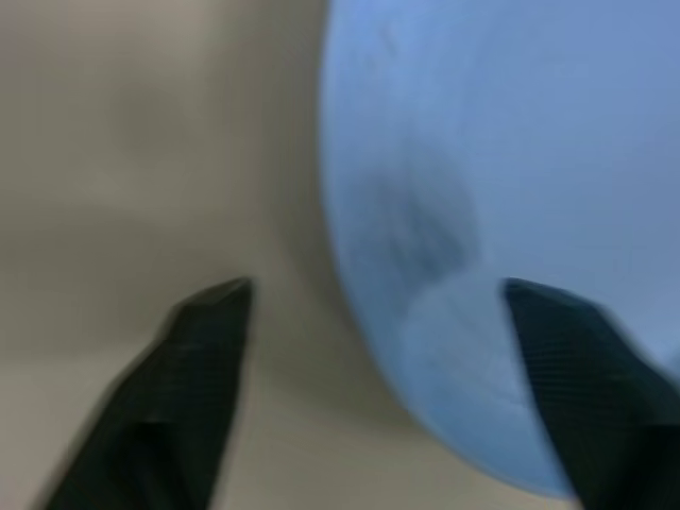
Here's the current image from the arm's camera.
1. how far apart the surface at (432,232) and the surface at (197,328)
Straight-line distance, the surface at (432,232) to the surface at (197,328): 5.9 centimetres.
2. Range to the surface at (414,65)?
In camera coordinates, the surface at (414,65) has a depth of 8.9 centimetres.
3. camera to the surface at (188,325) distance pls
The picture puts the surface at (188,325) at a depth of 7.4 centimetres.
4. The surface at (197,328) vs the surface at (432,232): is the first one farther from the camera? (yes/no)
No.
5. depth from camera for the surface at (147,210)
The picture puts the surface at (147,210) at a depth of 8.9 centimetres.
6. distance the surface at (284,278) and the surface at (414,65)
A string stretched from the surface at (284,278) to the surface at (414,65) would measure 5.4 centimetres.
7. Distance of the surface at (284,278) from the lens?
In camera coordinates, the surface at (284,278) has a depth of 9.3 centimetres.
